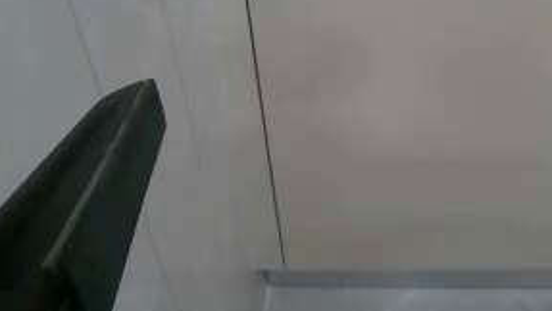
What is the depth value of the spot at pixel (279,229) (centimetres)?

Around 68.1 cm.

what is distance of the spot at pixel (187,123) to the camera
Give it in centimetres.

Its depth is about 44.7 cm.

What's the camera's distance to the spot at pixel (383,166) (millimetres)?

Close to 600 mm.

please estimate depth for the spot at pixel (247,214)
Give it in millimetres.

Depth: 660 mm.

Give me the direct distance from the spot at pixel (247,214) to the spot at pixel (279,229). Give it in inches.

Close to 1.7 in.

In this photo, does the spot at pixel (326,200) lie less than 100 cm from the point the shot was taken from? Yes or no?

Yes

